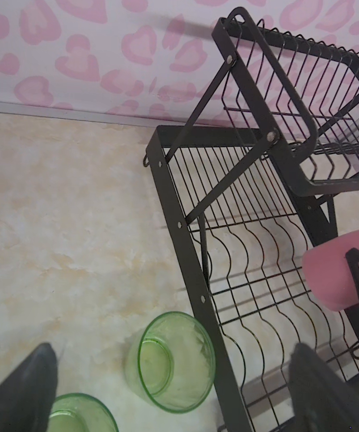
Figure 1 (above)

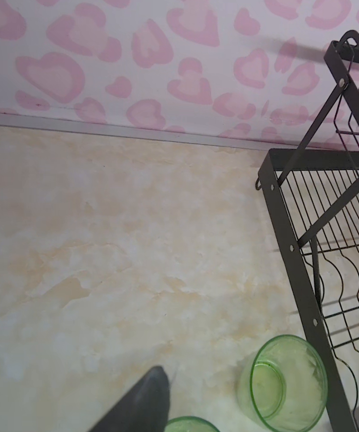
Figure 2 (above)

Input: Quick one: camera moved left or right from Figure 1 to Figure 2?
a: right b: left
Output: b
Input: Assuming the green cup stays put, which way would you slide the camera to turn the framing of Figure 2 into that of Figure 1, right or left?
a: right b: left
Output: a
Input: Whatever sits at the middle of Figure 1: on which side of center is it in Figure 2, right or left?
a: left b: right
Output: b
